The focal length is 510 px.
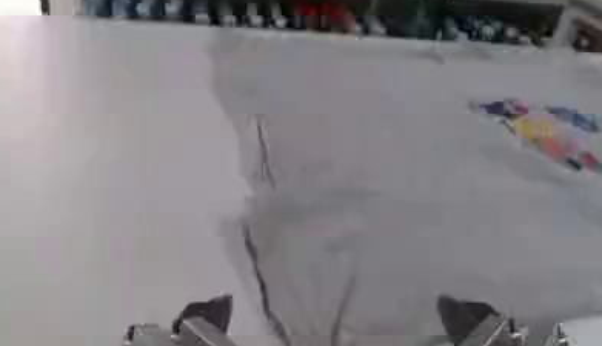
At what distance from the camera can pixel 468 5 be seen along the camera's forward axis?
1.67m

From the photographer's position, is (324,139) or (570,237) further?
(324,139)

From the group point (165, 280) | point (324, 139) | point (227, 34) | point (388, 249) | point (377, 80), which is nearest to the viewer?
point (165, 280)

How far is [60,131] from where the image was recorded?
1.337ft

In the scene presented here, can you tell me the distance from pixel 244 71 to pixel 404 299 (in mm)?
340

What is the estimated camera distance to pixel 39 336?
24.8cm

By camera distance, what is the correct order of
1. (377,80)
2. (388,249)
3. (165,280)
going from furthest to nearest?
(377,80) → (388,249) → (165,280)

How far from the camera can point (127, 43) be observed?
1.907 ft

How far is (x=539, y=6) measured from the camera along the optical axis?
1703 mm

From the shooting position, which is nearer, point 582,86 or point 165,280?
point 165,280

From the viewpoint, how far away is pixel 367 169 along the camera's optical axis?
0.41 m

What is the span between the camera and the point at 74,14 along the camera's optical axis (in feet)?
4.47

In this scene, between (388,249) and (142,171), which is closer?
(388,249)

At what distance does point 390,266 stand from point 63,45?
1.449 feet

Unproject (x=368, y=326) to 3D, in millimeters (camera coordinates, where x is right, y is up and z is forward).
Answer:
(37, -83, 273)

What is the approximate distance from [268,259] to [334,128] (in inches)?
7.38

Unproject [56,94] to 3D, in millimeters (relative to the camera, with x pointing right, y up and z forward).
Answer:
(-220, 70, 459)

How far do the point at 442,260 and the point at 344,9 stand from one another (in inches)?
52.52

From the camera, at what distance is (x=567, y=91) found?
2.017ft

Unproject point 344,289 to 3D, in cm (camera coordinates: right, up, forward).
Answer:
(2.5, -6.8, 29.5)

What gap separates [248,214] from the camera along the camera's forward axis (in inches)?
13.59

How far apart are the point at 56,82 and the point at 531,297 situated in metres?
0.44

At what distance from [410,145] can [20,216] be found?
1.012 ft
